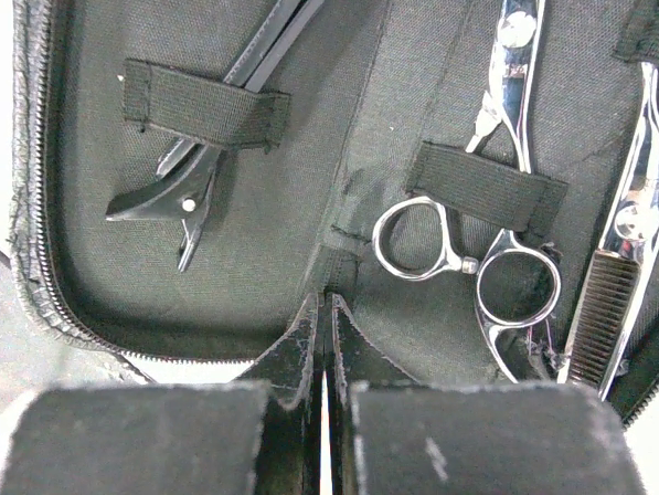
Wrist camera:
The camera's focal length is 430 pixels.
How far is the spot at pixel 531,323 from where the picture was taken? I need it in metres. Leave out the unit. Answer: 0.130
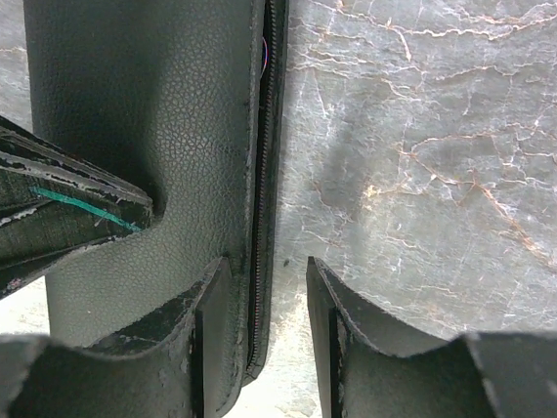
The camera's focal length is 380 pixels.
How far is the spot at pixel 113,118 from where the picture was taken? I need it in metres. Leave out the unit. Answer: 0.138
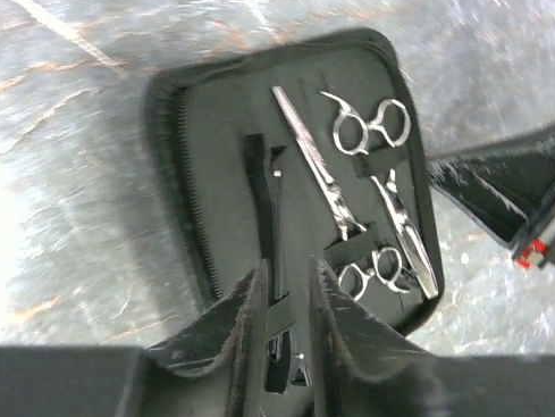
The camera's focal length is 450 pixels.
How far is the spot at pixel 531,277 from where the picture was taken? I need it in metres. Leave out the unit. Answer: 0.387
